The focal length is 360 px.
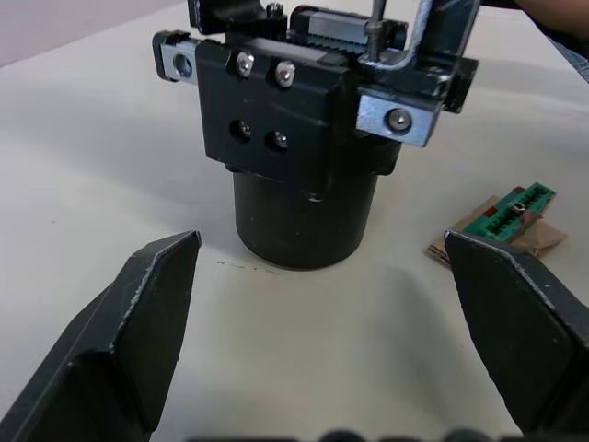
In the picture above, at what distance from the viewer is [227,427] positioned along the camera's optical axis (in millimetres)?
83

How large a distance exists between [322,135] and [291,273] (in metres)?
0.056

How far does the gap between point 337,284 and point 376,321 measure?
18mm

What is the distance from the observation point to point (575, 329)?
0.059m

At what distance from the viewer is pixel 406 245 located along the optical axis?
134 mm

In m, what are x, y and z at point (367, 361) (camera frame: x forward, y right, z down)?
(0.098, 0.020, 0.039)

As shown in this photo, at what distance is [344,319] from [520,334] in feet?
0.160

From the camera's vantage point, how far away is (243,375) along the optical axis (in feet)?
0.306

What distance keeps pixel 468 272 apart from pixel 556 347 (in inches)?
1.17

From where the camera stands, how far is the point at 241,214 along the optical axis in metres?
0.122

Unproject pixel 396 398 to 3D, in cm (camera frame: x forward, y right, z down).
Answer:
(9.0, 2.5, 4.5)

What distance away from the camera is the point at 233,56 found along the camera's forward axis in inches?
3.14

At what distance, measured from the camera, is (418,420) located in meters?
0.087

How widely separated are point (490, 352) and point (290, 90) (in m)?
0.071

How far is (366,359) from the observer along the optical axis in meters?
0.098

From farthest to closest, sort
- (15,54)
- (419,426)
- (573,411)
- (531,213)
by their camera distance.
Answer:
(15,54) → (531,213) → (419,426) → (573,411)

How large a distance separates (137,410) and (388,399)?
2.31 inches

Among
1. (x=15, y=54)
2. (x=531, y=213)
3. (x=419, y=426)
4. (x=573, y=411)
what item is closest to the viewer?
(x=573, y=411)

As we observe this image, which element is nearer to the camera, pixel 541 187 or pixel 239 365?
pixel 239 365

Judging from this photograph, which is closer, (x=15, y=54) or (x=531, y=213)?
(x=531, y=213)

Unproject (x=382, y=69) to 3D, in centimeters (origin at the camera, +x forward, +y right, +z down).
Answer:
(7.8, 1.9, -3.1)

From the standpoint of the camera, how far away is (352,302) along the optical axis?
0.113 metres

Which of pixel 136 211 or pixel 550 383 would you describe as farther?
pixel 136 211
